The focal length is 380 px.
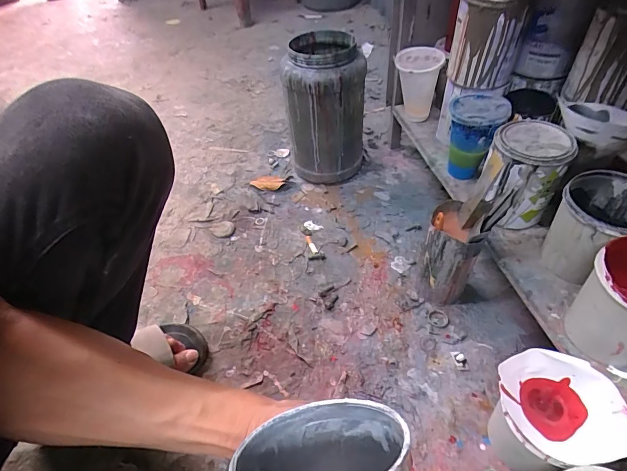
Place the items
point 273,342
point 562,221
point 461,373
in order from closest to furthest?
1. point 562,221
2. point 461,373
3. point 273,342

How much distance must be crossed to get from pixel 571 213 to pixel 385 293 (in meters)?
0.310

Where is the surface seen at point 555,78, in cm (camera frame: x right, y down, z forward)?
(40.6, -26.3, 63.1)

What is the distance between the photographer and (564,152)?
50.8cm

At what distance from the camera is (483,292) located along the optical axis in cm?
66.3

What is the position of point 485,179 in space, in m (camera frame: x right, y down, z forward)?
(0.243, -0.079, 0.532)

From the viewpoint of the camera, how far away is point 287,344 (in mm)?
620

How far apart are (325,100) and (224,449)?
0.618m

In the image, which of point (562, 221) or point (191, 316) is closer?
point (562, 221)

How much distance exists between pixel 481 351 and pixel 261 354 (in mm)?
352

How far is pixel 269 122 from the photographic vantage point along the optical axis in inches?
42.45

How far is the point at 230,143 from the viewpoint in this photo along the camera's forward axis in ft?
3.364

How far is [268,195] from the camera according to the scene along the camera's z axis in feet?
2.835

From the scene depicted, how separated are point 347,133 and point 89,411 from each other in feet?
2.199

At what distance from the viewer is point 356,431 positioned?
209 mm

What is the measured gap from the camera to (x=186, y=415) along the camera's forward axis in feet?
0.967

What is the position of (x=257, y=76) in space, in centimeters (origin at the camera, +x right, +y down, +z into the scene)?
(-19.0, -54.2, 127.8)

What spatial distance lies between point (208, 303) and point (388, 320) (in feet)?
1.055

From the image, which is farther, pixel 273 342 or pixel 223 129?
pixel 223 129

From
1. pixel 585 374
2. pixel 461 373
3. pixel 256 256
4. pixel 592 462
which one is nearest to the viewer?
pixel 592 462

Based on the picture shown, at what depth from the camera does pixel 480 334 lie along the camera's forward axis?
1.999 feet

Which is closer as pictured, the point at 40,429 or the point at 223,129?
the point at 40,429

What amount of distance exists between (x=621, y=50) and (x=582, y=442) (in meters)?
0.501
